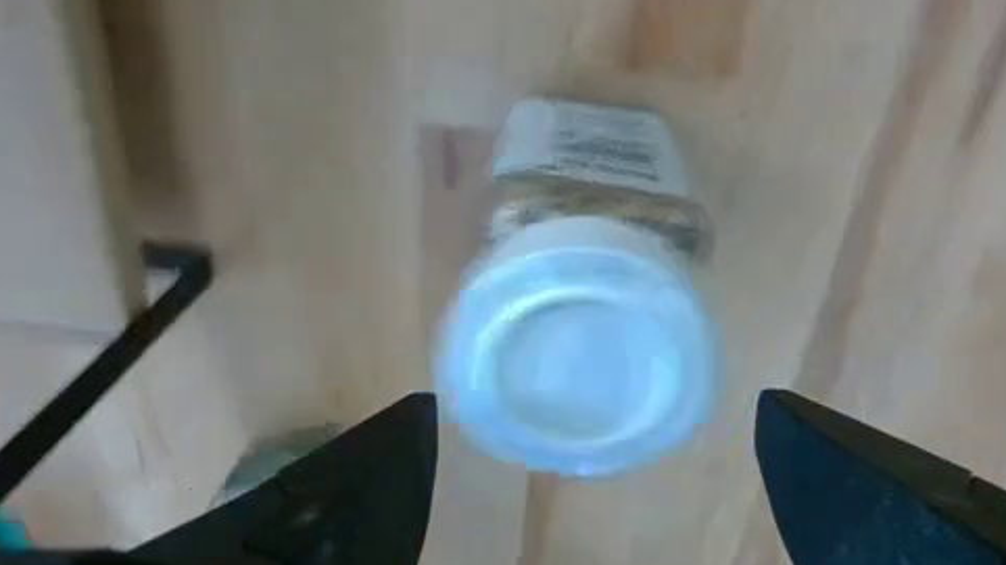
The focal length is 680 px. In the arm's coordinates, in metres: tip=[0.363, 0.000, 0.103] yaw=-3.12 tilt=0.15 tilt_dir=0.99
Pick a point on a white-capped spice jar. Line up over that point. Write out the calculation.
White-capped spice jar: pixel (577, 365)
Spot straight below the gripper: (593, 419)
Offset right in the picture ≈ -0.003 m
Offset up in the picture ≈ 0.009 m
Picture right, in the arm's axes = (cos(yaw), sin(yaw)) = (cos(-3.12), sin(-3.12)) = (-1.000, -0.022)
Picture up, in the arm's axes = (-sin(yaw), cos(yaw)) = (0.022, -1.000)
Move = offset right · picture right + offset up · picture up = -0.003 · (-1.000, -0.022) + 0.009 · (0.022, -1.000) = (0.003, -0.009) m
Target = tip + move = (0.363, 0.000) + (0.003, -0.009) = (0.366, -0.009) m
Distance to move = √(0.003² + (-0.009)²) = 0.009 m
Already lined up (within 0.02 m)? 0.009 < 0.02, so yes
